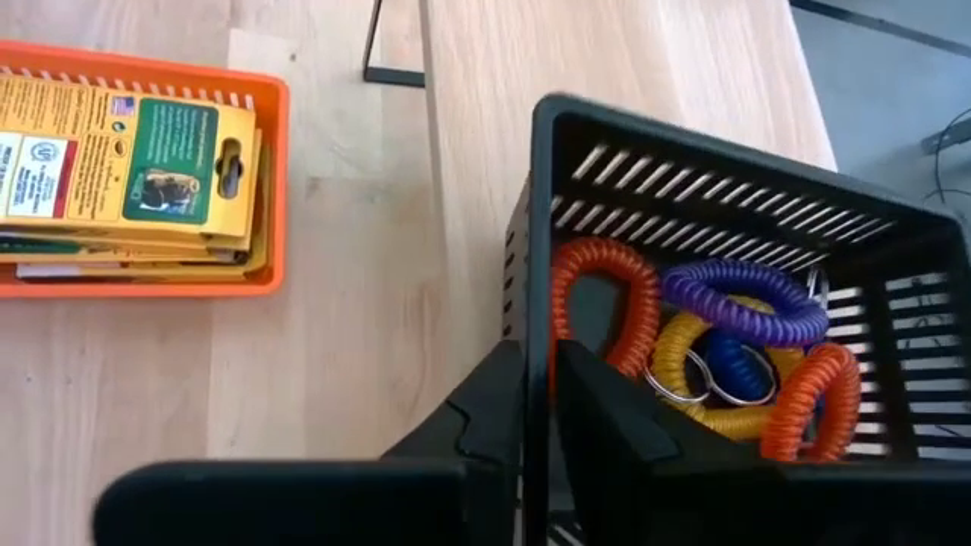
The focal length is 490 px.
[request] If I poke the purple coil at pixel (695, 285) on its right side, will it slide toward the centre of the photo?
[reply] yes
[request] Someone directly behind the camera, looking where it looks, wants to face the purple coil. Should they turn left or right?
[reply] right
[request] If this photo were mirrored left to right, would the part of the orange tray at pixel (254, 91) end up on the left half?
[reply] no
